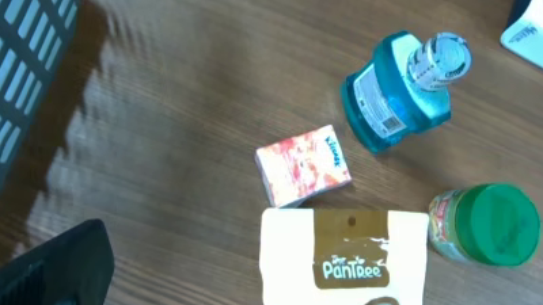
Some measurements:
**I want to know how far the blue mouthwash bottle @ (395,91) is from the camera.**
0.320 m

**For the next grasp on the blue mouthwash bottle @ (395,91), shift left or shift right?**
Right

